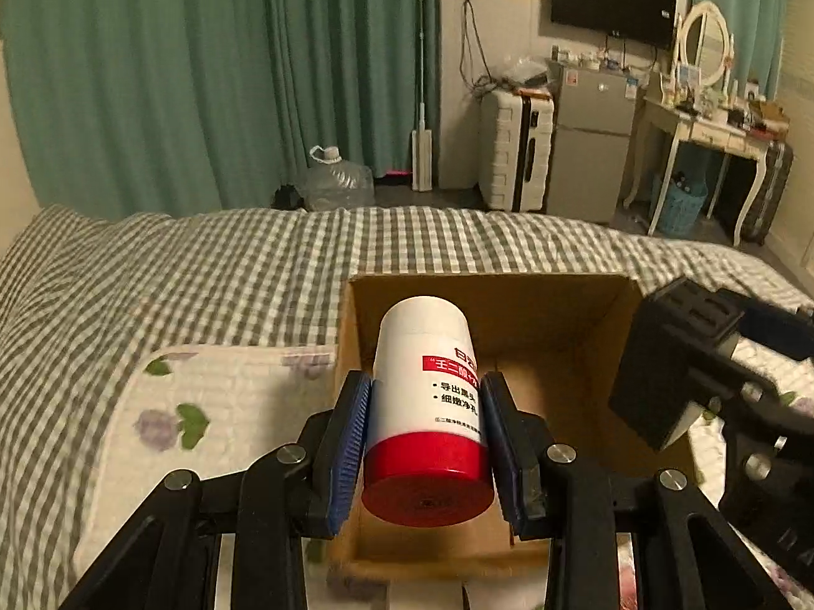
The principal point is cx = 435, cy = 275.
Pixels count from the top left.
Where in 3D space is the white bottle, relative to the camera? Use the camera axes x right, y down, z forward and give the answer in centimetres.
(0.0, 2.6, 9.9)
